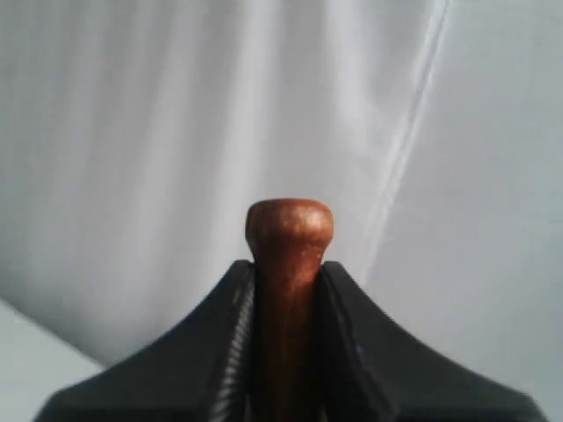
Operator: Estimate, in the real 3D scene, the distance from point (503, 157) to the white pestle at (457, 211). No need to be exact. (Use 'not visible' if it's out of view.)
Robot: not visible
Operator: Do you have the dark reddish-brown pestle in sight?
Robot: Yes.
